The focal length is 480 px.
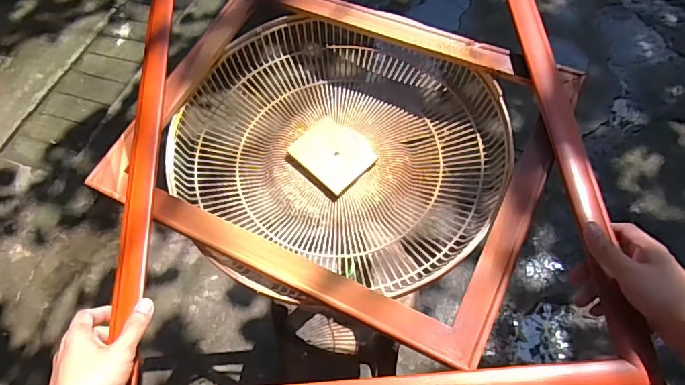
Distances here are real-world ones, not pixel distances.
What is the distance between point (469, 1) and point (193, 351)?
1.821 m

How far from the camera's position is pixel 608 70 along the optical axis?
6.639ft

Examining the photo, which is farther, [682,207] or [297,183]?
[682,207]

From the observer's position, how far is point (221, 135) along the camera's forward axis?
0.704 metres

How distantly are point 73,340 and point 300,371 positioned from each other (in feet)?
3.187

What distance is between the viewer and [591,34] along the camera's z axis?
2112mm

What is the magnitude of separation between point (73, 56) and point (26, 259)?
39.58 inches

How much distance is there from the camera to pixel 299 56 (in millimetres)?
754

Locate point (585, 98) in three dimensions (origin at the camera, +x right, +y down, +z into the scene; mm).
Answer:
(970, -376, 1950)

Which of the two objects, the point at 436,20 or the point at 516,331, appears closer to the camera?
the point at 516,331

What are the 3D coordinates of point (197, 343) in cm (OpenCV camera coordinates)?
(-44.4, 46.2, 144.7)

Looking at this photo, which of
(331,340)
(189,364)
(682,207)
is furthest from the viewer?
(682,207)

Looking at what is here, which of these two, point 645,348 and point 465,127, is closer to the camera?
point 645,348

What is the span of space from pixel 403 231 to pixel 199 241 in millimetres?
258

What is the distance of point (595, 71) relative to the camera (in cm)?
202.1

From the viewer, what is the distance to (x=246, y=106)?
733 millimetres

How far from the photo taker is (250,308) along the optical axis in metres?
1.470

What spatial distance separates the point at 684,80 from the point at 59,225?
2.428 metres

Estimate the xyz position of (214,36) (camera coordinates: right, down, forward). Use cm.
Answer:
(-18.5, -22.4, 69.1)

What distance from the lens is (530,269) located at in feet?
4.982

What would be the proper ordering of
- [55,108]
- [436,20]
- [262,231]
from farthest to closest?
[436,20], [55,108], [262,231]

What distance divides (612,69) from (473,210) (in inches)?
70.12

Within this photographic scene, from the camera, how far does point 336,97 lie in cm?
73.4
